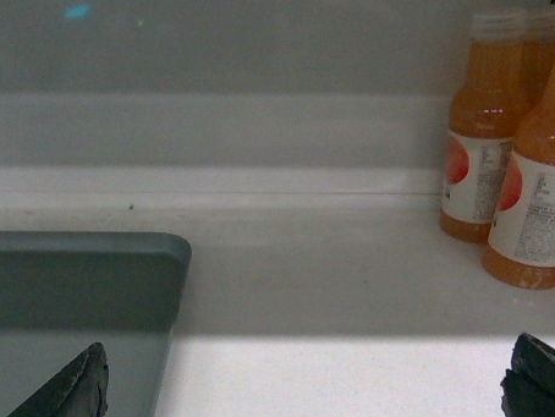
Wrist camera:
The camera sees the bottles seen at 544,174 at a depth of 365 millimetres.
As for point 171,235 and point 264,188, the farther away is point 264,188.
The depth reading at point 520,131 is 381 millimetres.
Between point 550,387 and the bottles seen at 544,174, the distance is 320 millimetres.
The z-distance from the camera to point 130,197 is 515 millimetres.
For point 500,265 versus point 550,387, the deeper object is point 500,265.
